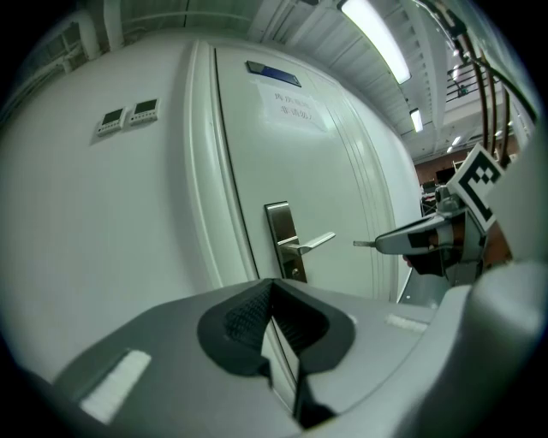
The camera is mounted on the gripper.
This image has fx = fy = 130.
Where in the image do you see the lock plate, and how far from the camera (in inches)?
<281, 238>, 12.5 inches
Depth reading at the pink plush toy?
not in the image
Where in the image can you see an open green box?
no open green box visible
